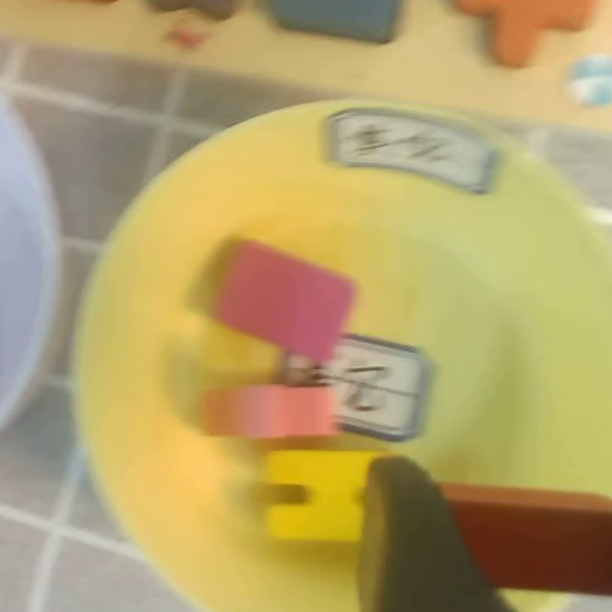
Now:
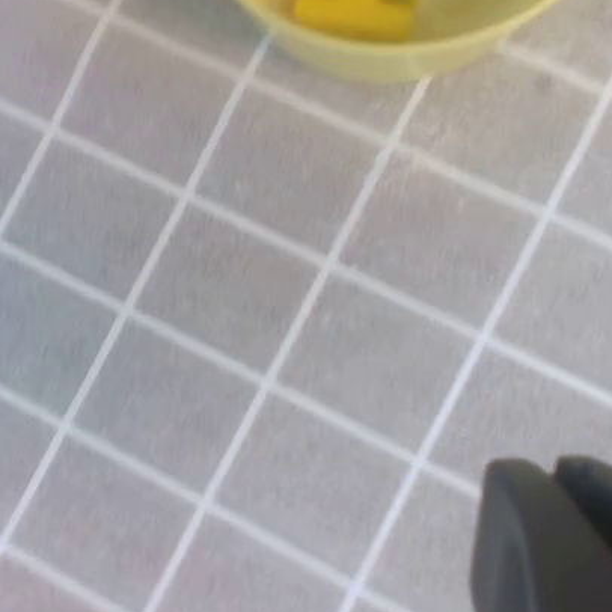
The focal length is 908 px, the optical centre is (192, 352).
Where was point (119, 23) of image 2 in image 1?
[69, 528]
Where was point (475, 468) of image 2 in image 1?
out of view
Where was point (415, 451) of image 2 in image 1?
out of view
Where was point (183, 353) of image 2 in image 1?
out of view
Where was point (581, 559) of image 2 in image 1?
on the gripper
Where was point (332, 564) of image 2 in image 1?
out of view
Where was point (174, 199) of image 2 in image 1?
out of view
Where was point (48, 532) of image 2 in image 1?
out of view
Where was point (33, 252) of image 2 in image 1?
out of view
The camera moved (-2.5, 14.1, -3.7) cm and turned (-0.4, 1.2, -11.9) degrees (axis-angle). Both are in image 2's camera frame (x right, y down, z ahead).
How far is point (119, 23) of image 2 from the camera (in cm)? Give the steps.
Match in image 1: (69, 528)
Lens distortion: small
Without the rotation = (69, 528) rotated by (0.4, -1.2, 11.9) degrees = (17, 491)
Shift in y = 491 - 23 = 468 px
Pixels from centre = 491 - 352 = 139 px
Depth = (focal length * move down - pixels from centre * move ahead) / shift = (908 * 14.1 - 139 * (-3.7)) / 468 = (12802.8 - (-514.3)) / 468 = 13317.1 / 468 = 28.5 cm
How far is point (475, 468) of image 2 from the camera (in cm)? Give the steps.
Match in image 1: out of view, so can't triangulate
Depth by eye: about 25.6 cm
